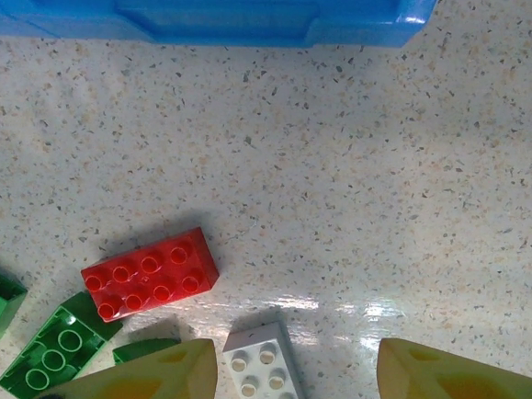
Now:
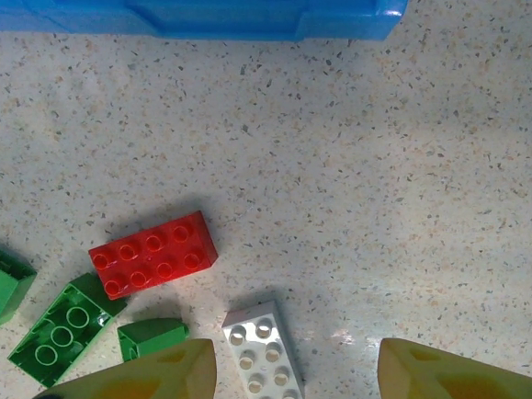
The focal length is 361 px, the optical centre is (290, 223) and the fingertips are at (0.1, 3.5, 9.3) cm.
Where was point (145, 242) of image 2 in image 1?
[141, 263]
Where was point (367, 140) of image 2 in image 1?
[379, 153]
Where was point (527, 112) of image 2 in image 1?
out of view
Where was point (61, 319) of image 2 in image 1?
[52, 342]
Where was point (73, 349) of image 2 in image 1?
[66, 373]
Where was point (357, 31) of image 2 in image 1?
[374, 38]
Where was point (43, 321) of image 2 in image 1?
[34, 343]
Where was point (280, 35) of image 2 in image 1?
[288, 41]
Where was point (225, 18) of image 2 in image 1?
[226, 22]
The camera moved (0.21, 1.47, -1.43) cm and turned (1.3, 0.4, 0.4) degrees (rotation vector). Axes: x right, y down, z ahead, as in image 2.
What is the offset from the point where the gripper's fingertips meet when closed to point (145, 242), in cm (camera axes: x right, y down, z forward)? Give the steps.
Same point in image 1: (141, 263)
Lens distortion: small
With the camera's turn undone = (141, 263) rotated by (-1.3, -0.4, -0.4) degrees = (138, 272)
Parallax in y = 272 − 242 = 30 px
Pixels from centre = 272 − 223 = 49 px
Depth = (focal length × move down − pixels from centre × move ahead) / parallax = (361 × 1.47 − 49 × (-1.43)) / 30 = (530.67 − (-70.07)) / 30 = 600.74 / 30 = 20.0 cm
Right of the camera = (x − centre x) × depth / focal length = (145 − 290) × 20.0 / 361 = -8.0 cm
Down from the camera = (y − centre y) × depth / focal length = (242 − 223) × 20.0 / 361 = 1.1 cm
From the fingertips = (right, down, depth) − fingertips = (-8.0, 1.1, 20.0) − (0.1, 3.5, 9.3) = (-8.1, -2.4, 10.7) cm
Is that point where the fingertips would close? no
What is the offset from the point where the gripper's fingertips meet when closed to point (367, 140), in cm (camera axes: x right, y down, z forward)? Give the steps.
Same point in image 1: (379, 153)
Lens distortion: small
With the camera's turn undone = (379, 153) rotated by (-1.3, -0.4, -0.4) degrees = (376, 161)
Parallax in y = 161 − 140 = 21 px
Pixels from centre = 161 − 223 = -62 px
Depth = (focal length × move down − pixels from centre × move ahead) / parallax = (361 × 1.47 − (-62) × (-1.43)) / 21 = (530.67 − 88.66) / 21 = 442.01 / 21 = 21.0 cm
Right of the camera = (x − centre x) × depth / focal length = (367 − 290) × 21.0 / 361 = 4.5 cm
Down from the camera = (y − centre y) × depth / focal length = (140 − 223) × 21.0 / 361 = -4.8 cm
From the fingertips = (right, down, depth) − fingertips = (4.5, -4.8, 21.0) − (0.1, 3.5, 9.3) = (4.4, -8.3, 11.7) cm
Is that point where the fingertips would close? no
